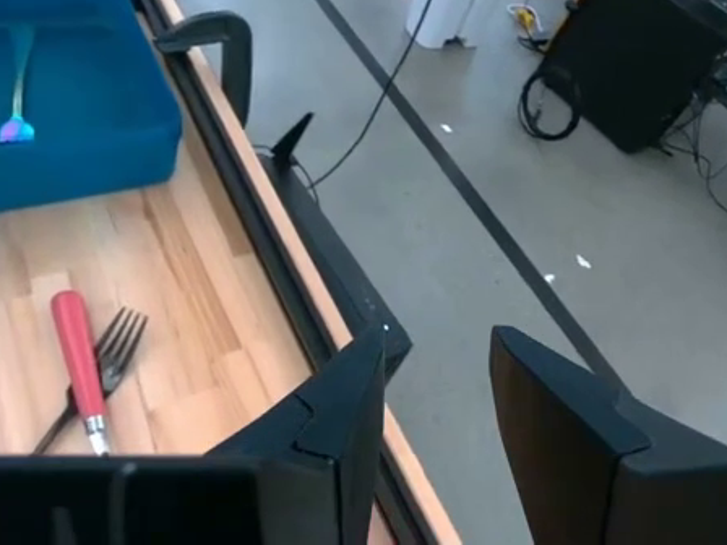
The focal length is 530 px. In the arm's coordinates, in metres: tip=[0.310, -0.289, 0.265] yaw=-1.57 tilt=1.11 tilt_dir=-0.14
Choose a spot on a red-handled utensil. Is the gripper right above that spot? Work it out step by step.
Red-handled utensil: at (67, 302)
Where the gripper would land: below the image
Error right in the image: about -0.172 m
Error up in the image: about 0.152 m
Image right, in the arm's axes = (cos(yaw), sin(yaw)) = (cos(-1.57), sin(-1.57)) = (0.001, -1.000)
Image up, in the arm's axes = (-sin(yaw), cos(yaw)) = (1.000, 0.001)
Move = error right * image right + error up * image up = -0.172 * (0.001, -1.000) + 0.152 * (1.000, 0.001) = (0.152, 0.172) m
Goal = tip + move = (0.310, -0.289) + (0.152, 0.172) = (0.462, -0.117) m
Distance to move = sqrt(0.152^2 + 0.172^2) = 0.230 m
Lined up (within 0.02 m)? 0.230 >= 0.02, so no
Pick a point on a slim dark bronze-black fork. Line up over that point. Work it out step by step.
Slim dark bronze-black fork: at (117, 341)
Where the gripper would land: below the image
Error right in the image: about -0.135 m
Error up in the image: about 0.134 m
Image right, in the arm's axes = (cos(yaw), sin(yaw)) = (cos(-1.57), sin(-1.57)) = (0.001, -1.000)
Image up, in the arm's axes = (-sin(yaw), cos(yaw)) = (1.000, 0.001)
Move = error right * image right + error up * image up = -0.135 * (0.001, -1.000) + 0.134 * (1.000, 0.001) = (0.134, 0.135) m
Goal = tip + move = (0.310, -0.289) + (0.134, 0.135) = (0.444, -0.154) m
Distance to move = sqrt(0.134^2 + 0.135^2) = 0.190 m
Lined up to begin with (within 0.02 m)? 0.190 >= 0.02, so no
